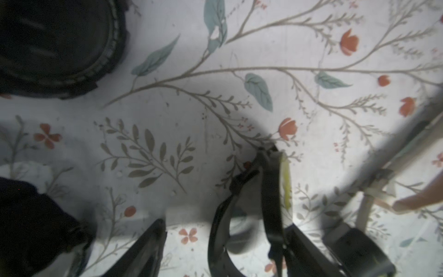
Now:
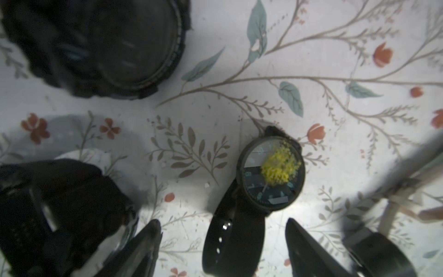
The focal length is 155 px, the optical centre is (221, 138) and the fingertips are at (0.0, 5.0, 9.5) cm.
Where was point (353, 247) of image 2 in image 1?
[333, 245]
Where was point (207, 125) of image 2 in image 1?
[167, 126]
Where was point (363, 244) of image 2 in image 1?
[342, 241]
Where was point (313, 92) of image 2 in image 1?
[282, 84]
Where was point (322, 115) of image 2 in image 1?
[293, 109]
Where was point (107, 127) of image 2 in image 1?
[44, 134]
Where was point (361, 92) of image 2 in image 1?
[331, 82]
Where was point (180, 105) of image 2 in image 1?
[133, 104]
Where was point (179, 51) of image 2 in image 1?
[120, 39]
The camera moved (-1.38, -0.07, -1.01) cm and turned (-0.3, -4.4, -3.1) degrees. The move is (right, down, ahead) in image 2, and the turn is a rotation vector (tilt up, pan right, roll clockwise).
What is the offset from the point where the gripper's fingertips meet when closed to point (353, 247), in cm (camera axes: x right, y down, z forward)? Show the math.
Match in image 1: (333, 245)
Lens distortion: small
Corrected for the turn = (333, 245) rotated by (0.3, 4.4, 3.1) degrees = (345, 257)
Shift in y = 257 - 247 = 10 px
Pixels from centre = 257 - 138 = 119 px
Depth = (focal length · move down - pixels from centre · move ahead) / shift = (155 · (-0.07) - 119 · (-1.01)) / 10 = (-10.85 - (-120.19)) / 10 = 109.34 / 10 = 10.9 cm
Right of the camera ≈ 9.3 cm
Down from the camera ≈ 7.2 cm
Offset = (right, down, depth) - fingertips = (9.3, 7.2, 10.9) - (0.0, 5.0, 9.5) = (9.3, 2.2, 1.4) cm
Between the fingers? no
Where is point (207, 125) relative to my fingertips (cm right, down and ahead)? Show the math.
Match in image 1: (167, 126)
Lens distortion: small
Corrected for the turn = (167, 126) rotated by (0.3, 4.4, 3.1) degrees = (181, 123)
Shift in x = 181 - 207 = -26 px
Pixels from centre = 181 - 221 = -40 px
Depth = (focal length · move right - pixels from centre · move ahead) / shift = (155 · (-1.38) - (-40) · (-1.01)) / (-26) = (-213.9 - 40.4) / (-26) = -254.3 / (-26) = 9.8 cm
Right of the camera = (x - centre x) · depth / focal length = (207 - 221) · 9.8 / 155 = -0.9 cm
Down from the camera = (y - centre y) · depth / focal length = (125 - 138) · 9.8 / 155 = -0.8 cm
Offset = (right, down, depth) - fingertips = (-0.9, -0.8, 9.8) - (0.0, 5.0, 9.5) = (-0.9, -5.8, 0.3) cm
Between the fingers? no
